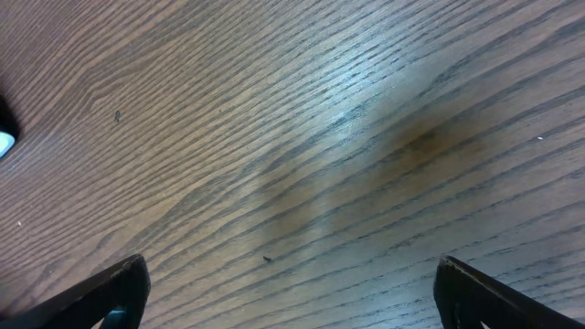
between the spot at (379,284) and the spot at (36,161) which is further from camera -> the spot at (36,161)
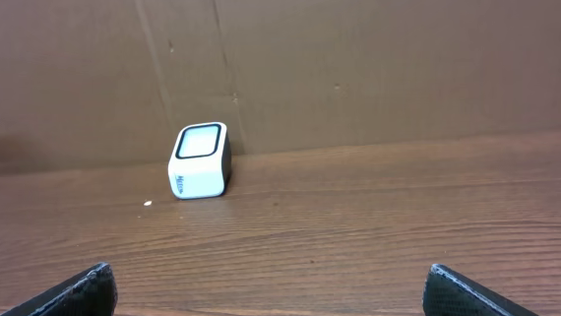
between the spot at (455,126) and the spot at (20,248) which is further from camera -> the spot at (455,126)
